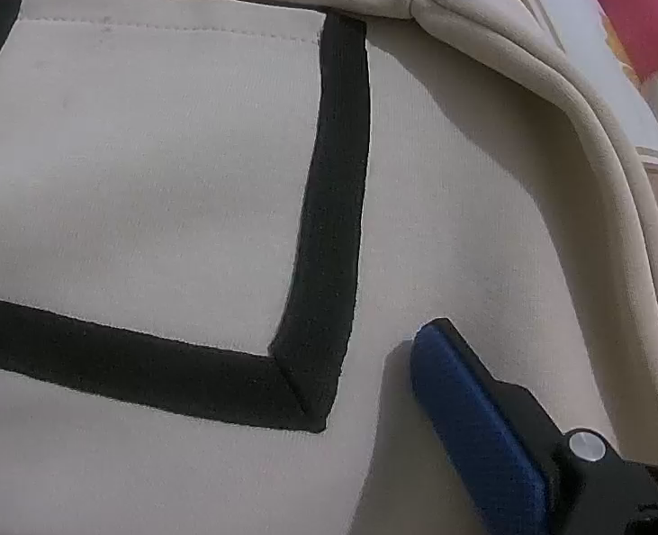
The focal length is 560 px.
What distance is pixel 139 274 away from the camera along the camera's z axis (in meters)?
0.116

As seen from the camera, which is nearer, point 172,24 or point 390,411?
point 390,411

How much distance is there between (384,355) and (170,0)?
121 millimetres

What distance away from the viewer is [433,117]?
0.152 m

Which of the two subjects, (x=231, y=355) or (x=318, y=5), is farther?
(x=318, y=5)

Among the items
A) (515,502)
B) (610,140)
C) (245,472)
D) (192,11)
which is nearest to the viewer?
(515,502)

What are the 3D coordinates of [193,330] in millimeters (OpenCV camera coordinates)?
(-28, 14, 114)

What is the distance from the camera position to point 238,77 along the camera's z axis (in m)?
0.144

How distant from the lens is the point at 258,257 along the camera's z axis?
124 mm

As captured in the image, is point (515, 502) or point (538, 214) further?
point (538, 214)

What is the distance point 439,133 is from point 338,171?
0.034 metres

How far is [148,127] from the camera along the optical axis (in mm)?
131

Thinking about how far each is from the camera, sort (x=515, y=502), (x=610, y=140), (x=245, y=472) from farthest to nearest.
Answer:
(x=610, y=140)
(x=245, y=472)
(x=515, y=502)

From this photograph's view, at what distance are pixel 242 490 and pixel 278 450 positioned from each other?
0.011m

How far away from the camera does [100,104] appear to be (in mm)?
131

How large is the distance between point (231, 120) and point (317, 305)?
5.3 centimetres

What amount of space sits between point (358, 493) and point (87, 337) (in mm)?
65

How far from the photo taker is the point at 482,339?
0.415 ft

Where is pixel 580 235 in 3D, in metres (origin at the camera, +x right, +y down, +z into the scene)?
(0.067, -0.006, 0.136)

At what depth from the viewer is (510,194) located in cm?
14.3

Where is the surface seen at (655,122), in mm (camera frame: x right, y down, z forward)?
(116, -42, 163)

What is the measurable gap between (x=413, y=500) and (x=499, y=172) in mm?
86

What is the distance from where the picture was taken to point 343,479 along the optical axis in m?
0.109
